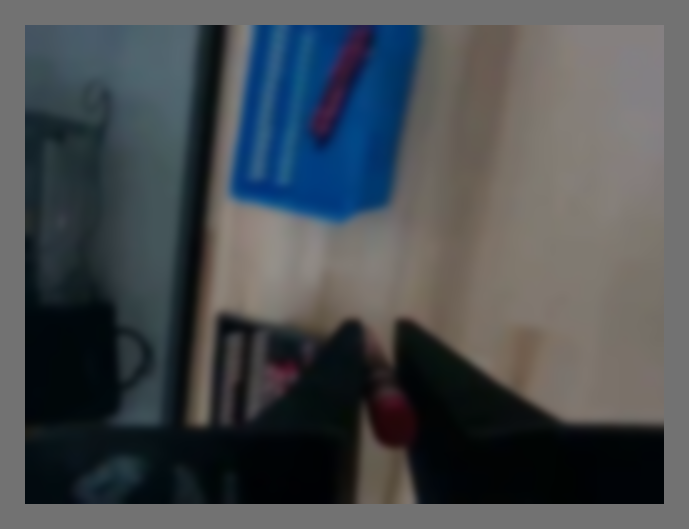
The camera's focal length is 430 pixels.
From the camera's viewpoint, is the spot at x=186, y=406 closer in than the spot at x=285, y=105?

no

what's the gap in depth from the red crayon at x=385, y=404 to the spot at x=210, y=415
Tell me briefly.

Close to 10.0 inches.

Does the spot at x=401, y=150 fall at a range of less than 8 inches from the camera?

no

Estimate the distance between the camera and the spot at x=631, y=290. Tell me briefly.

I'd estimate 8.3 inches.

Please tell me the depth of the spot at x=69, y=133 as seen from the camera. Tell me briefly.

41.0 inches from the camera.

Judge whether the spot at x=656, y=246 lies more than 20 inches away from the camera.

no

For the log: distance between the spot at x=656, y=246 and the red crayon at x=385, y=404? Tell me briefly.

Estimated: 7.7 inches.

